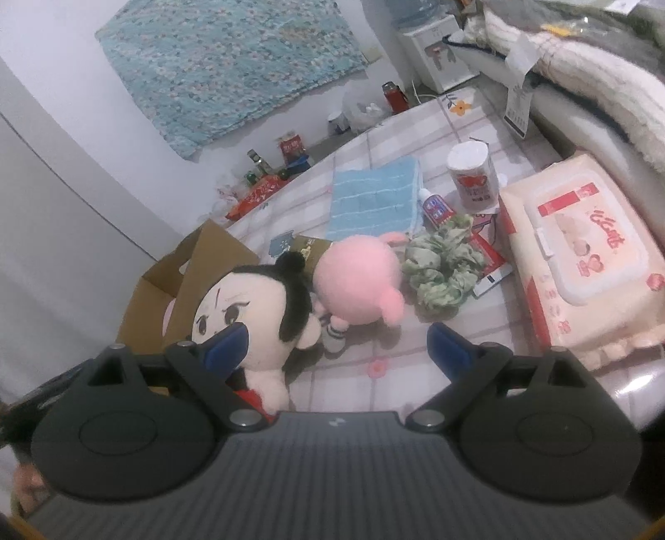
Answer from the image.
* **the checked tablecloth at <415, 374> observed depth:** 0.26 m
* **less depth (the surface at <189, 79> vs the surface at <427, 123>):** The surface at <427, 123>
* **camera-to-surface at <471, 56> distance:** 0.41 m
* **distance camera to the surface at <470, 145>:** 0.30 m
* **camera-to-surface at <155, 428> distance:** 0.05 m
